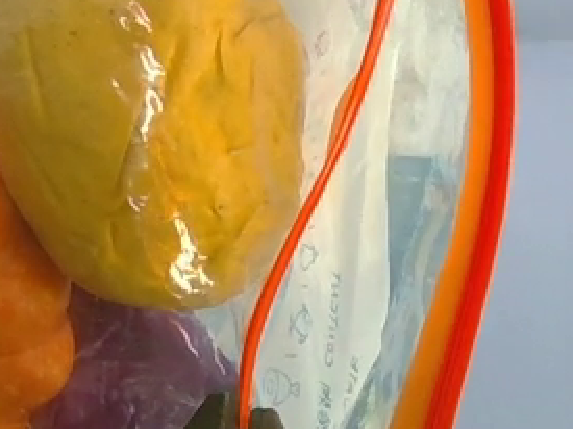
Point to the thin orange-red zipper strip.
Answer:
(501, 57)

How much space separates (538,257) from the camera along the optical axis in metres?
0.95

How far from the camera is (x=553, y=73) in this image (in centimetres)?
103.6

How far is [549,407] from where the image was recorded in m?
0.88

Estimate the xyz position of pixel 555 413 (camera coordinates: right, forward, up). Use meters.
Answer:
(0.294, 0.877, -0.218)

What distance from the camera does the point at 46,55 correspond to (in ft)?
0.47

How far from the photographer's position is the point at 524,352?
91.3cm

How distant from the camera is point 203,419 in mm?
123

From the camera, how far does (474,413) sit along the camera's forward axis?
0.90 m

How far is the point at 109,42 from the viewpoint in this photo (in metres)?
0.14
